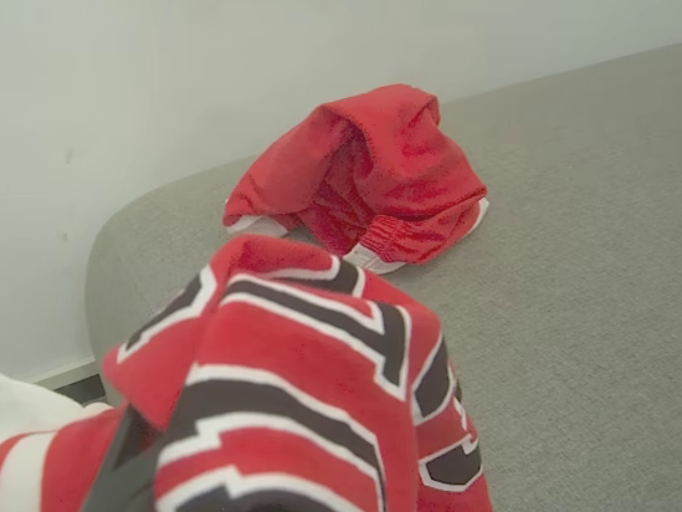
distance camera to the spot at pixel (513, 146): 57.2 cm
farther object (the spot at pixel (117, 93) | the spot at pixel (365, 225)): The spot at pixel (117, 93)
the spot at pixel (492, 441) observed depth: 32.3 cm
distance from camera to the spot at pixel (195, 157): 76.8 cm
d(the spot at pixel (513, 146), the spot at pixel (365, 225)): 20.4 cm
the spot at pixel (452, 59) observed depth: 91.4 cm
